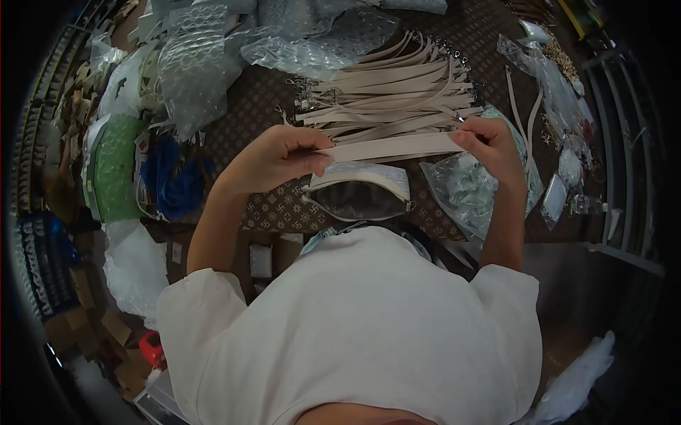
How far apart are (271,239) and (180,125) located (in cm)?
97.7

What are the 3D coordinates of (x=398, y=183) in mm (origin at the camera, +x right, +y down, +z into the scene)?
(119, -61, 426)

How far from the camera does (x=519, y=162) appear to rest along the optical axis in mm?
198

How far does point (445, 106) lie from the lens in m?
0.470

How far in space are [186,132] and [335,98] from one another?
1.470 feet

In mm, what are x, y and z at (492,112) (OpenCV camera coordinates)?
(419, -278, 440)

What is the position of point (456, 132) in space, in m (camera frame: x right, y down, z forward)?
(0.131, -0.090, 0.207)

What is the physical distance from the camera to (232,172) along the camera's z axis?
0.210m

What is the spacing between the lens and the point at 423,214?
53.5 centimetres

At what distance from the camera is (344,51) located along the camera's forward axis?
0.438 metres

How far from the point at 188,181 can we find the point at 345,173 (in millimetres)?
528

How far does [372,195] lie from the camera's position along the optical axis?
0.419m

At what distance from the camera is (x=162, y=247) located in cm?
68.1

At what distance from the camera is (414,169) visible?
1.733 ft

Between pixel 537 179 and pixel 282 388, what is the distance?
2.427 feet

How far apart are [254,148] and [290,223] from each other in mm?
386

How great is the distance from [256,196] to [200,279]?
0.370 meters

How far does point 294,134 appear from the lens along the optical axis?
207 millimetres
